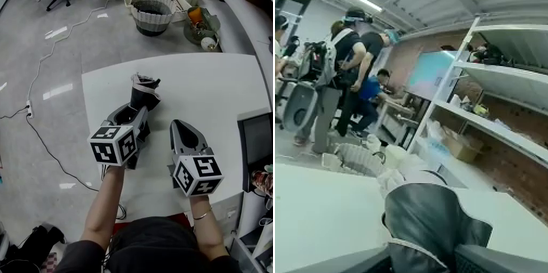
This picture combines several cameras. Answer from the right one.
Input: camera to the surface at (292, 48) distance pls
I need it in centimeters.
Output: It's 213.2 centimeters away.
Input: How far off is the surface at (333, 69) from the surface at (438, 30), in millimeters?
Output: Straight line: 2779 millimeters.
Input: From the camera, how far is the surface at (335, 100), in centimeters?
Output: Roughly 148.8 centimeters.
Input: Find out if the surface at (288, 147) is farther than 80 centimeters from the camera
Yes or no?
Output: Yes
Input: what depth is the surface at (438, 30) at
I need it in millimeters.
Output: The surface at (438, 30) sits about 3230 millimeters away.
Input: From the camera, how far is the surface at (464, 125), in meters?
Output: Close to 1.974 meters.
